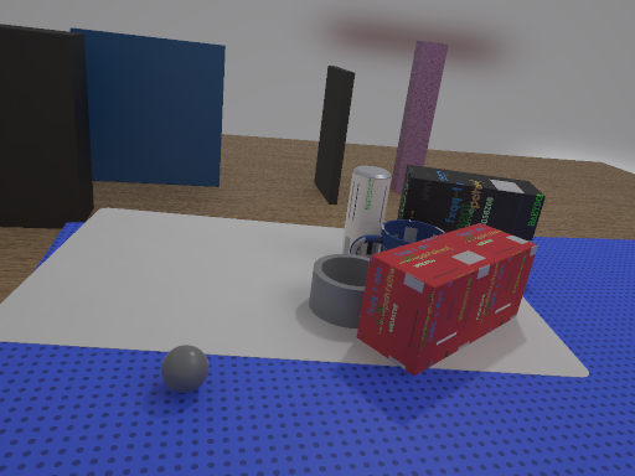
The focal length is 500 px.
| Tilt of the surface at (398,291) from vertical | 0 deg |
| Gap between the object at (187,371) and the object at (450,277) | 169 millimetres |
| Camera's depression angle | 22 deg |
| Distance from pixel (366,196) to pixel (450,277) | 225 millimetres |
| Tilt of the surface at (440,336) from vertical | 0 deg |
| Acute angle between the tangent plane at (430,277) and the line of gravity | 89 deg |
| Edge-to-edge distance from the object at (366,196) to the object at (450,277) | 116 millimetres |
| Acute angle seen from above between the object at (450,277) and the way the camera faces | 45 deg |
